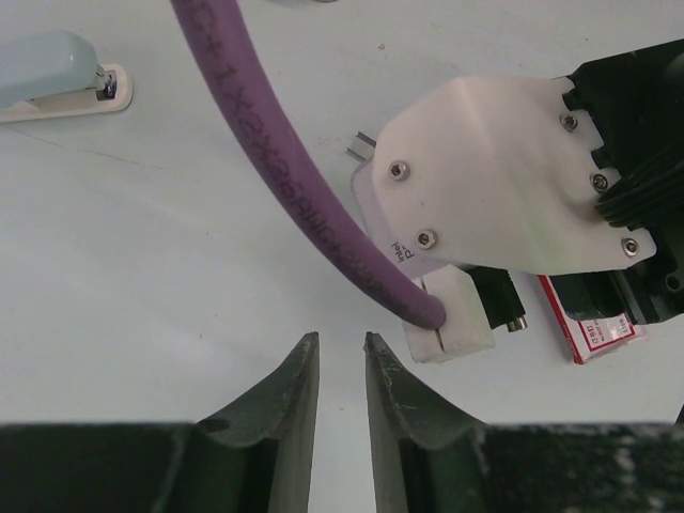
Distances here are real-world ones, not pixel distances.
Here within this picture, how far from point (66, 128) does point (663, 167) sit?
1.087ft

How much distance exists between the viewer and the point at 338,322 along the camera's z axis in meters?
0.260

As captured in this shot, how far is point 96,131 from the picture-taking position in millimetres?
280

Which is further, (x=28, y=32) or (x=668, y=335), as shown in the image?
(x=28, y=32)

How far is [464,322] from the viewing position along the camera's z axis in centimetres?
10.3

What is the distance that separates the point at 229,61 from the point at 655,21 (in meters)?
0.306

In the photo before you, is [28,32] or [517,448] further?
[28,32]

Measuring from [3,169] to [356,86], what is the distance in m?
0.249

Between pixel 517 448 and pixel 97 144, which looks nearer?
pixel 517 448

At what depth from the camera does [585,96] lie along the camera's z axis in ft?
0.413

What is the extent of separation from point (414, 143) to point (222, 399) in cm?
21.8

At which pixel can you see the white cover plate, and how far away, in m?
(492, 171), 0.103 m

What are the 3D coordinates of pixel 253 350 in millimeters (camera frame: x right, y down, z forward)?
(-58, 57, 264)

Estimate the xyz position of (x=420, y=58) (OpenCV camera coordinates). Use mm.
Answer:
(47, -128, 263)

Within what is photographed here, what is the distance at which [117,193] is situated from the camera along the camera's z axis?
277 millimetres

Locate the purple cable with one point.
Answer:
(289, 171)

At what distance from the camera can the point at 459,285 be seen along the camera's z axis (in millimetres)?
105

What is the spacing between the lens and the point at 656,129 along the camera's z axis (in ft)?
0.407

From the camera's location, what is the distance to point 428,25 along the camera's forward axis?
0.864 feet
